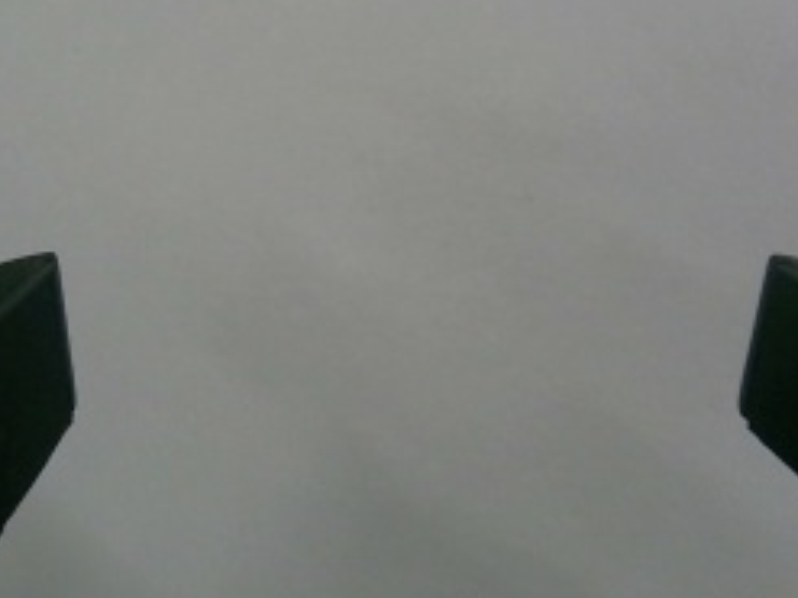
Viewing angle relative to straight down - 26°
